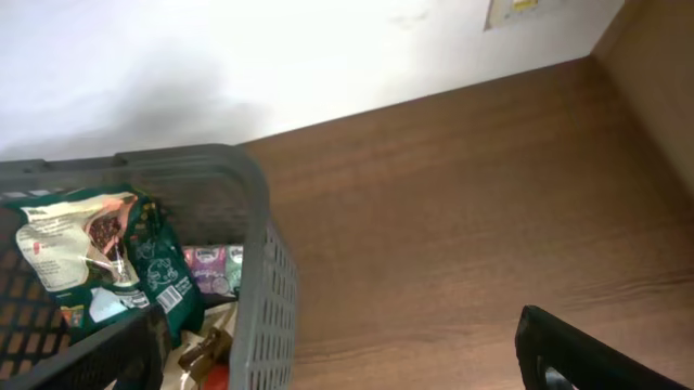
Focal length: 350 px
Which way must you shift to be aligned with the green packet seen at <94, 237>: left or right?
left
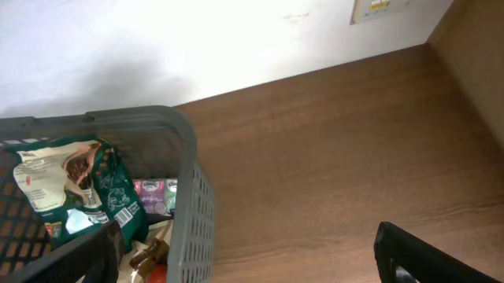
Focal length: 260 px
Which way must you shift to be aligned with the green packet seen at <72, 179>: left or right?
left
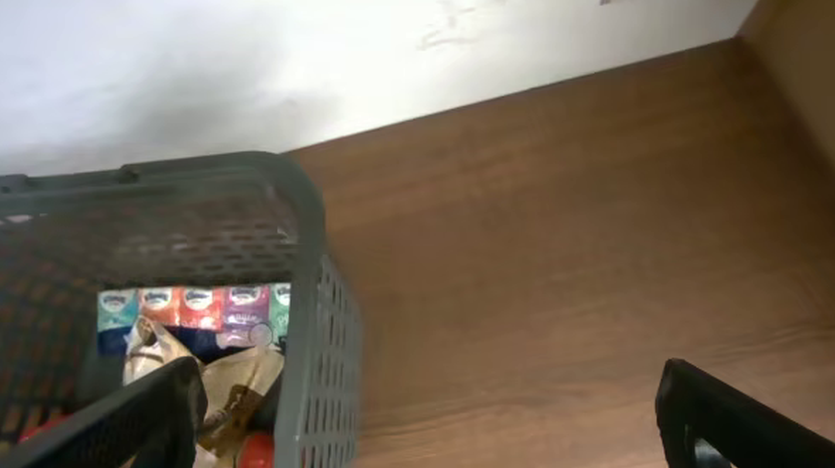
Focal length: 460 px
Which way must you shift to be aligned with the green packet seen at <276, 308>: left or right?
left
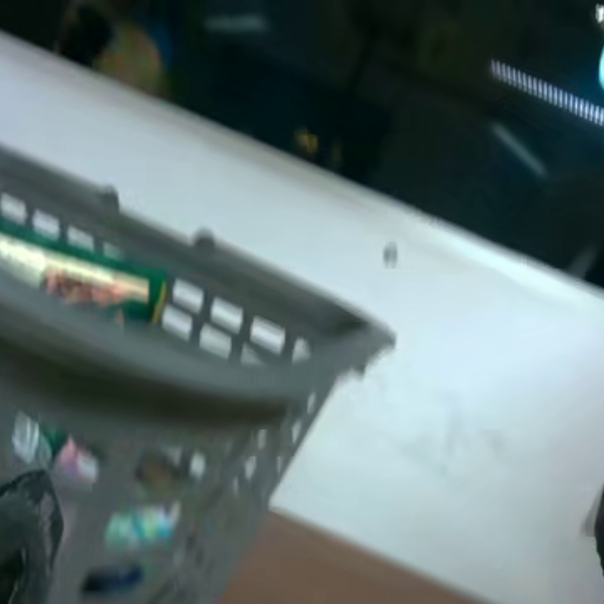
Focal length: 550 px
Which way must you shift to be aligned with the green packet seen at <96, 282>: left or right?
left
